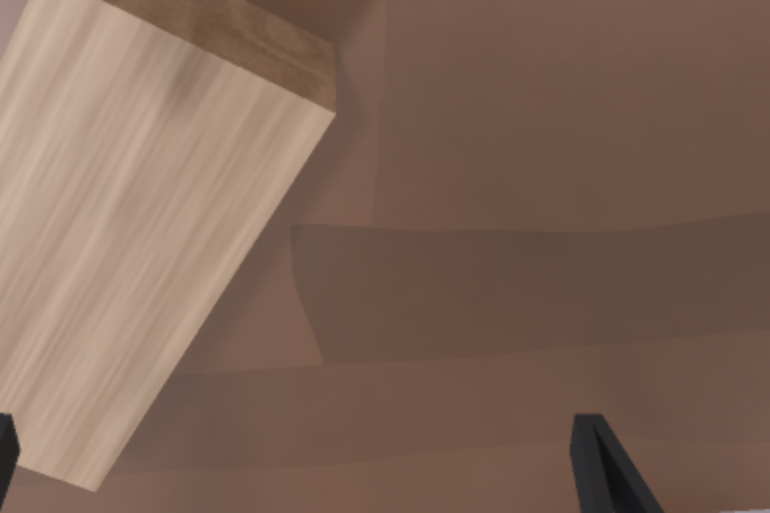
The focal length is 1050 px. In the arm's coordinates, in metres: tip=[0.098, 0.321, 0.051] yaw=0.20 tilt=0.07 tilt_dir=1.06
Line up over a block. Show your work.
Block: pixel (97, 205)
Spot straight below the gripper: (302, 139)
Gap right in the picture ≈ -0.033 m
Gap up in the picture ≈ 0.003 m
Picture right, in the arm's axes = (cos(yaw), sin(yaw)) = (cos(0.20), sin(0.20)) = (0.980, 0.199)
Picture up, in the arm's axes = (-sin(yaw), cos(yaw)) = (-0.199, 0.980)
Move = gap right × picture right + gap up × picture up = -0.033 × (0.980, 0.199) + 0.003 × (-0.199, 0.980) = (-0.033, -0.004) m
Goal = tip + move = (0.098, 0.321) + (-0.033, -0.004) = (0.065, 0.317) m
Length of the move = √((-0.033)² + (-0.004)²) = 0.033 m
Lined up already (within 0.02 m)? 0.033 ≥ 0.02, so no
